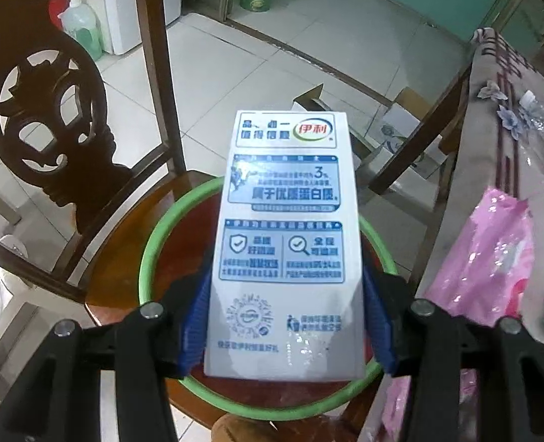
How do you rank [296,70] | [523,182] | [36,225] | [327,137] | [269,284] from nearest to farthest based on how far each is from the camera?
1. [269,284]
2. [327,137]
3. [523,182]
4. [36,225]
5. [296,70]

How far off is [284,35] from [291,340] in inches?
68.40

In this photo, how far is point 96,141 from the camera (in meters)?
0.37

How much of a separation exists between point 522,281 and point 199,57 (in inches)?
59.43

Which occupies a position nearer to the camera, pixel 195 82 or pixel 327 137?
pixel 327 137

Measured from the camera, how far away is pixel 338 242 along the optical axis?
10.6cm

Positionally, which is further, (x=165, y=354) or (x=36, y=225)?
(x=36, y=225)

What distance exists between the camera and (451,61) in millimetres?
1768

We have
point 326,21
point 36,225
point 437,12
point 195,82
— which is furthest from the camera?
point 437,12

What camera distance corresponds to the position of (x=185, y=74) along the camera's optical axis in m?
1.25

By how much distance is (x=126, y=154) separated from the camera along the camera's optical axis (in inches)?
41.73

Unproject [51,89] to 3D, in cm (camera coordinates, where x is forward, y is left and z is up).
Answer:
(26.1, 25.4, 13.5)

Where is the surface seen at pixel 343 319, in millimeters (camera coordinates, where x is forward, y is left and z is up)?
(97, -23, -33)

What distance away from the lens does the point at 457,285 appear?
14.0 centimetres

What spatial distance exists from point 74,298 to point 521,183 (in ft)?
2.28

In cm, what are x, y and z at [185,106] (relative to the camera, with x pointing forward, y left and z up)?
(118.2, 36.3, 46.2)

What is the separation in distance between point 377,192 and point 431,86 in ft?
3.20

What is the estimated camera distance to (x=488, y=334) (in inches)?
2.71

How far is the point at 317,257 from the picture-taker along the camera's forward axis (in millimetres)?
105

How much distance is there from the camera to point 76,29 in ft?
3.30

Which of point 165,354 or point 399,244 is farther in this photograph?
point 399,244

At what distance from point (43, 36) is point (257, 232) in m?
0.32

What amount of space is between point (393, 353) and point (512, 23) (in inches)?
53.85
